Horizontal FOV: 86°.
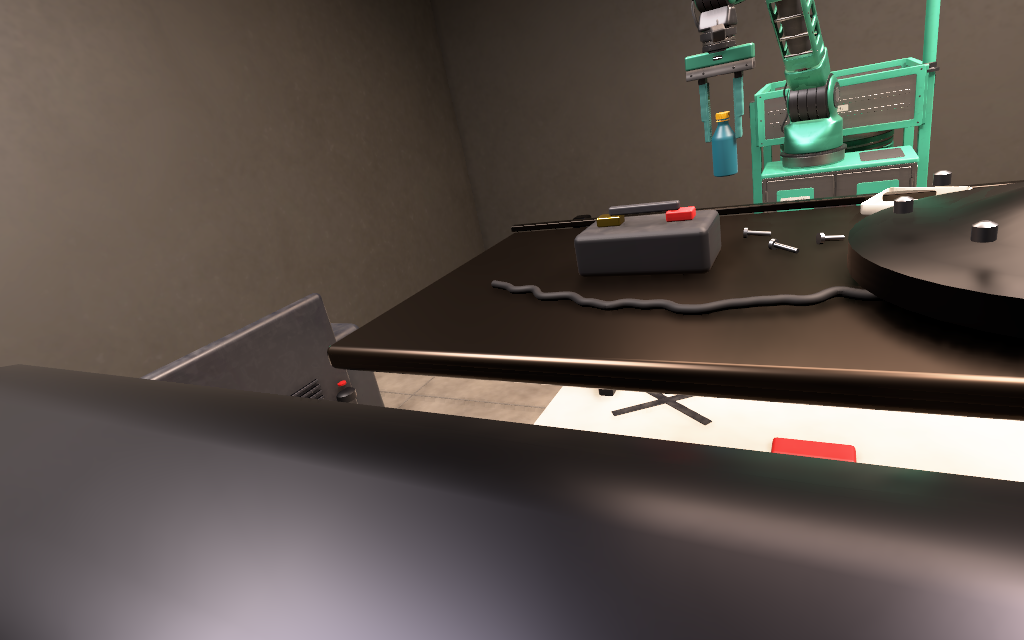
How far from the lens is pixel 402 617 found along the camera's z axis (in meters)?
0.125

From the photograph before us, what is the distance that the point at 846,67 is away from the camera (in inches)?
120.56

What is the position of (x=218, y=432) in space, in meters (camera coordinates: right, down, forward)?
(-0.127, 0.049, 0.238)

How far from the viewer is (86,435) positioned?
256 mm

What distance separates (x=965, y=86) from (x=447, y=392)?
308.9cm

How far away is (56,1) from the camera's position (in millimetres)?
2079

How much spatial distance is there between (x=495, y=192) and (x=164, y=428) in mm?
4297

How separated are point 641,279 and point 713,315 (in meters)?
0.233

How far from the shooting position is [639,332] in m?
0.836

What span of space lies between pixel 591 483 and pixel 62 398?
32.9 cm

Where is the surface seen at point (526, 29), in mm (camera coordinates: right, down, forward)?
(99, -1992, 3781)

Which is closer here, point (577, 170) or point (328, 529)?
point (328, 529)

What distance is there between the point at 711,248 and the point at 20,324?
2.366 metres

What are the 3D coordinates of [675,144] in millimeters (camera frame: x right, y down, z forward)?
(1079, -1158, 3639)

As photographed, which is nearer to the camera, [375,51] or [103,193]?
[103,193]

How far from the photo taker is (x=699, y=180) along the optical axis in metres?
3.661

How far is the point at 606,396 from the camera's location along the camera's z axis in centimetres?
216.2

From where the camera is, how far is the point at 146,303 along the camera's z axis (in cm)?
236.4

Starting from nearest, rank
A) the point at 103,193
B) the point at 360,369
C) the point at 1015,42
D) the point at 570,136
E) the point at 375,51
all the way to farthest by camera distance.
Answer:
1. the point at 360,369
2. the point at 103,193
3. the point at 1015,42
4. the point at 375,51
5. the point at 570,136

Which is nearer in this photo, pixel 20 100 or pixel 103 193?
pixel 20 100

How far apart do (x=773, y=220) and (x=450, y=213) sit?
127.75 inches

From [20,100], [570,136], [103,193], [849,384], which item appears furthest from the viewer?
[570,136]

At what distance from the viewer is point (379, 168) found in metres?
3.579
